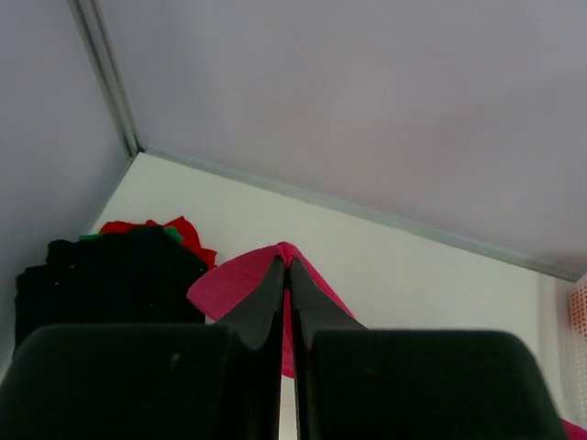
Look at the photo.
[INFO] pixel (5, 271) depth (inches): 20.5
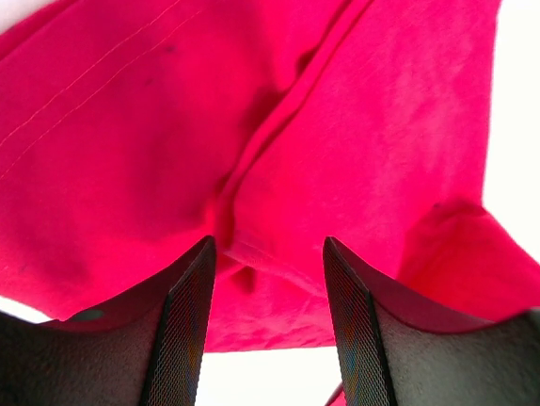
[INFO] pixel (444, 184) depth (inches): 9.0
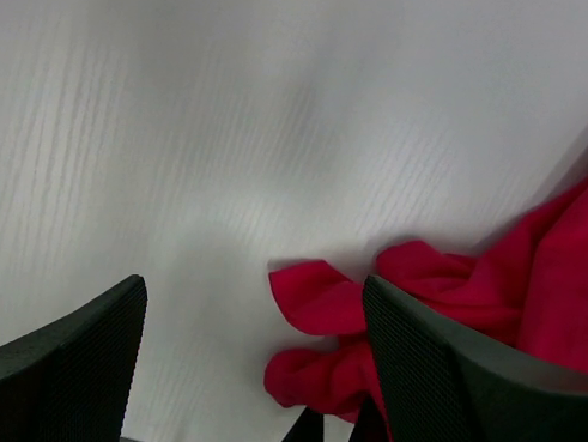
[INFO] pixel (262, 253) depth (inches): 10.9
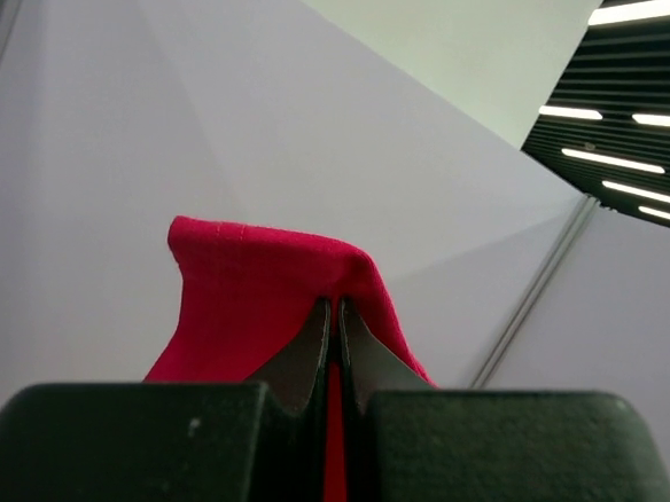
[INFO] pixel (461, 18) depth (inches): 36.0
